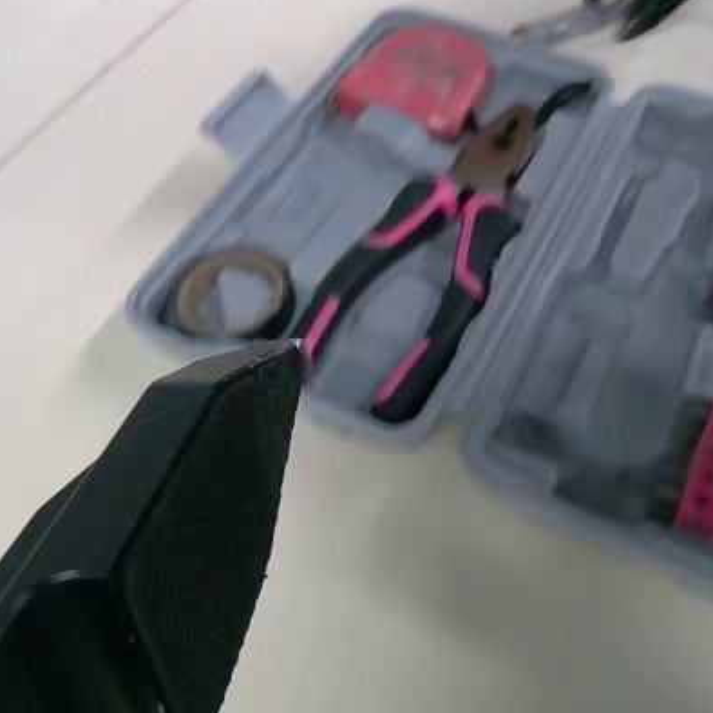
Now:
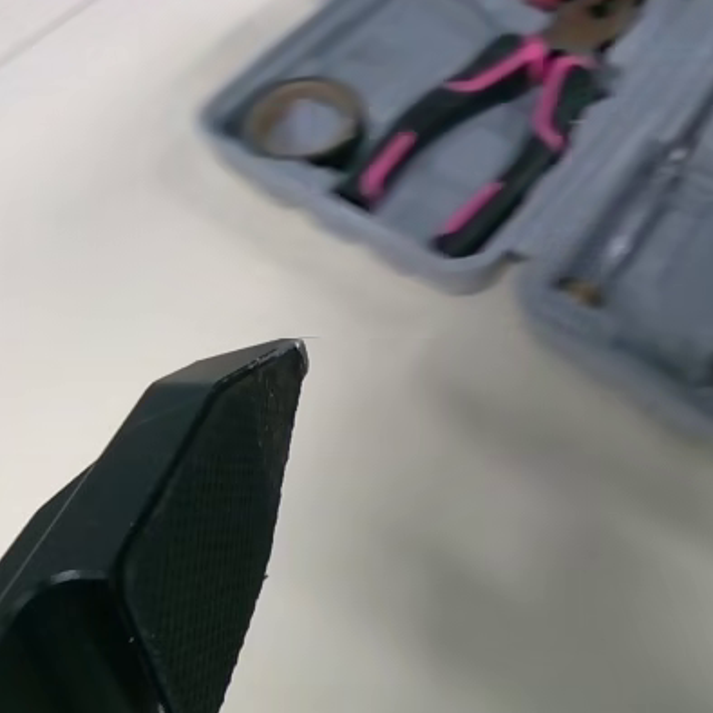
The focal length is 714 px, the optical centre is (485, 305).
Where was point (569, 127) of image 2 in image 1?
[490, 268]
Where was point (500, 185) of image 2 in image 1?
[429, 340]
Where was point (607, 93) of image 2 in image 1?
[520, 227]
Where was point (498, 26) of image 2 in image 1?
[409, 169]
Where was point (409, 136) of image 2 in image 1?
[335, 298]
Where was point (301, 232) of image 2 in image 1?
hidden
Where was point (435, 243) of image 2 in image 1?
[373, 411]
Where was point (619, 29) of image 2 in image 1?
[524, 159]
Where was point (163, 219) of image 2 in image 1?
[103, 414]
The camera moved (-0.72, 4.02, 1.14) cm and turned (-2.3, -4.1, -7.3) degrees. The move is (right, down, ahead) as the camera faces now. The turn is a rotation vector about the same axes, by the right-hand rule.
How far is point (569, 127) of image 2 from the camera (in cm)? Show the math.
Match in image 1: (490, 268)
Lens distortion: small
With the camera's turn undone = (490, 268) rotated by (2.3, 4.1, 7.3) degrees = (548, 243)
Shift in y = 243 - 127 = 116 px
Pixels from centre = 243 - 305 = -62 px
Depth = (focal length * move down - pixels from centre * move ahead) / shift = (714 * 4.02 - (-62) * 1.14) / 116 = (2870.28 - (-70.68)) / 116 = 2940.96 / 116 = 25.4 cm
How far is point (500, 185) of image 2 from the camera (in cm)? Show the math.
Match in image 1: (429, 340)
Lens distortion: small
With the camera's turn undone = (429, 340) rotated by (2.3, 4.1, 7.3) degrees = (478, 307)
Shift in y = 307 - 185 = 122 px
Pixels from centre = 307 - 305 = 2 px
Depth = (focal length * move down - pixels from centre * move ahead) / shift = (714 * 4.02 - 2 * 1.14) / 122 = (2870.28 - 2.28) / 122 = 2868 / 122 = 23.5 cm
